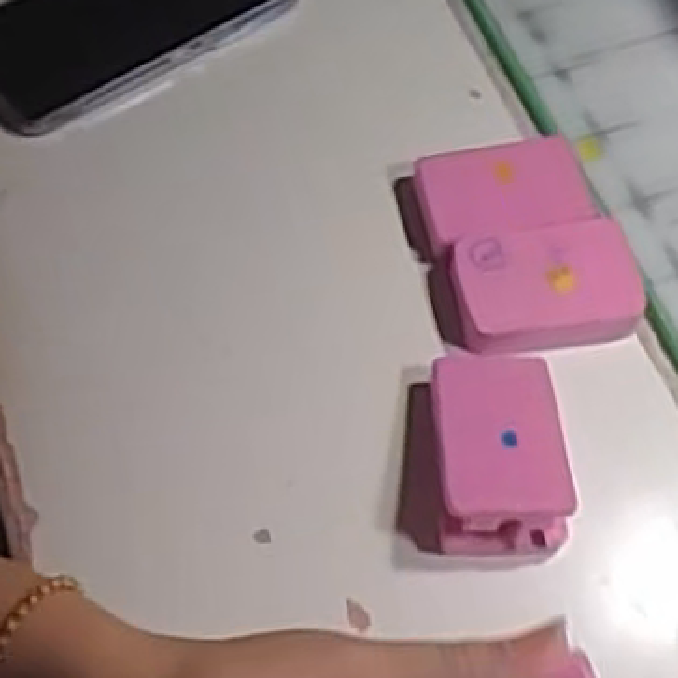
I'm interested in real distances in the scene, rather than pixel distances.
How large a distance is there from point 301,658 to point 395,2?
1.071 ft

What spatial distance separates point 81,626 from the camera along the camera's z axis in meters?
0.345

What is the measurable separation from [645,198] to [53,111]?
25.4 cm

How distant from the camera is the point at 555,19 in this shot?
1.765ft

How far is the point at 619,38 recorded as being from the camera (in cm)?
53.6

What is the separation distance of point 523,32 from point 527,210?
10.5cm

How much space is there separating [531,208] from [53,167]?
0.673 feet

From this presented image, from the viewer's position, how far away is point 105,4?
539mm

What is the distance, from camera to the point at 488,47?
0.539 metres

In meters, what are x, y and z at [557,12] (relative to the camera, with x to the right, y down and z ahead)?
(0.101, -0.152, 0.540)

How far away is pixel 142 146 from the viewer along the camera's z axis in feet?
1.698

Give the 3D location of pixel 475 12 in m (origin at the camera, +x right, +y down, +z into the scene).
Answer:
(0.064, -0.153, 0.545)

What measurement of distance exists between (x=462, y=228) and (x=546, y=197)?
3.8 cm

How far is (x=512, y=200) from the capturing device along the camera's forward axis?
0.481m

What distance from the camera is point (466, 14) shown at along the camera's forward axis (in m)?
0.546

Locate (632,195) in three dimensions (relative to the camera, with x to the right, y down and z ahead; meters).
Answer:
(0.124, -0.061, 0.496)

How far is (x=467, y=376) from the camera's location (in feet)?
1.467
